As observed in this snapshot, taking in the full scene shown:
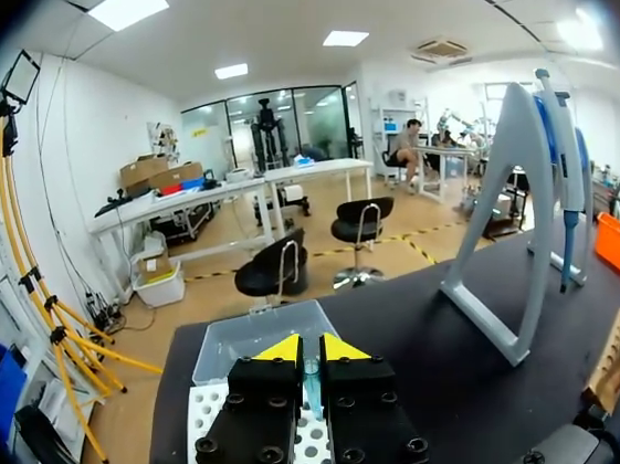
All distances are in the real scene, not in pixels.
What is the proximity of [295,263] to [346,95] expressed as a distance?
17.645 feet

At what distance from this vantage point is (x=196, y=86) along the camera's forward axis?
12.640 ft

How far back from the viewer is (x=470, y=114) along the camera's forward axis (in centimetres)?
425.1

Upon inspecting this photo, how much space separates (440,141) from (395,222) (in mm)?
1670

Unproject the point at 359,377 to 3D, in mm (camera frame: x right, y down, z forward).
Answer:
(17, 50, 69)

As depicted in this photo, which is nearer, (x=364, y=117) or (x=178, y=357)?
(x=178, y=357)

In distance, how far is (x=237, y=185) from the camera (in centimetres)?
148.2

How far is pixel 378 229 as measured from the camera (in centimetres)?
126.1

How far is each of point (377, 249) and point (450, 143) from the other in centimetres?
231.0

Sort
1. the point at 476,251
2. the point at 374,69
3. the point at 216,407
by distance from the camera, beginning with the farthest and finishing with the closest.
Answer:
the point at 374,69
the point at 476,251
the point at 216,407

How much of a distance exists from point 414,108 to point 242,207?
12.928 feet

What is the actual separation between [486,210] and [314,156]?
5702mm

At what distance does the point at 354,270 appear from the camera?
167.7 cm

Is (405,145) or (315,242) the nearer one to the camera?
(315,242)

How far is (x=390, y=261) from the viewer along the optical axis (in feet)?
5.76

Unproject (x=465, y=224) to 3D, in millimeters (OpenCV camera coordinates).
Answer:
(1706, -106, 2172)

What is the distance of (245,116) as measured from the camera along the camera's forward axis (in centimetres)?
496.6

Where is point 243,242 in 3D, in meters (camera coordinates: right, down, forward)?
(-0.578, 0.088, 1.996)

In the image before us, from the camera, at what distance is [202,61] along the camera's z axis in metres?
2.74

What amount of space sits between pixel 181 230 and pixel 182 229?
0.02m

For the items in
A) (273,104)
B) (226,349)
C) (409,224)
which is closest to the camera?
(226,349)

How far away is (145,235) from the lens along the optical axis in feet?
7.58

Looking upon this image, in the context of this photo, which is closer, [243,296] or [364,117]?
[243,296]
